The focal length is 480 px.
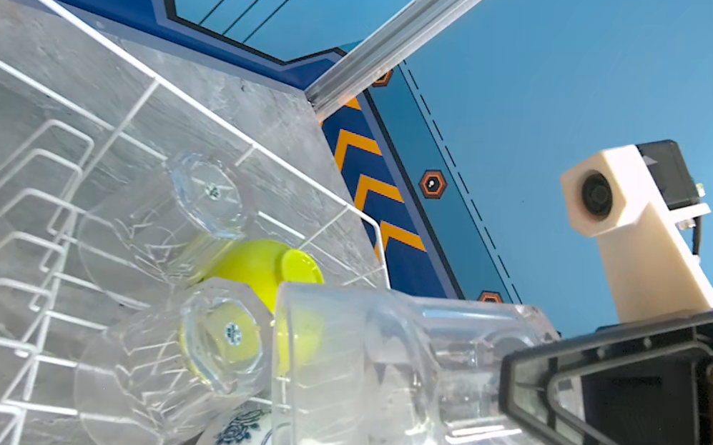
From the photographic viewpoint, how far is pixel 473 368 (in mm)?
141

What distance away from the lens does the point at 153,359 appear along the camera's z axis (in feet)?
0.90

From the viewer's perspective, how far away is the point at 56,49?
0.43 metres

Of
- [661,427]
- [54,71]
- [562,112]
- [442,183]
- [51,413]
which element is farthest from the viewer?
[442,183]

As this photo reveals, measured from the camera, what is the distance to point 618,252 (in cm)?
20.8

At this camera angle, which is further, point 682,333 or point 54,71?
point 54,71

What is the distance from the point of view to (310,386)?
0.12 m

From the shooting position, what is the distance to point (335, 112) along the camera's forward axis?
83.9cm

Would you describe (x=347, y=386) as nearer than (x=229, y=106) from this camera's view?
Yes

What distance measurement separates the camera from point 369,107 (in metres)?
0.81

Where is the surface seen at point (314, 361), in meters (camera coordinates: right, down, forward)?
(-0.010, 0.033, 0.125)

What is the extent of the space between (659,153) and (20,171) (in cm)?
39.9

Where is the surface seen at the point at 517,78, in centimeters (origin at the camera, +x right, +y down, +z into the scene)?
(23.7, -19.7, 68.2)

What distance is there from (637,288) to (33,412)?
13.13 inches

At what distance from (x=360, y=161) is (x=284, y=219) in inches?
10.72

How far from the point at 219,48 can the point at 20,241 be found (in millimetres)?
384

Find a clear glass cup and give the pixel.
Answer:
[361, 438]

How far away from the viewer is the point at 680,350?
0.461 ft
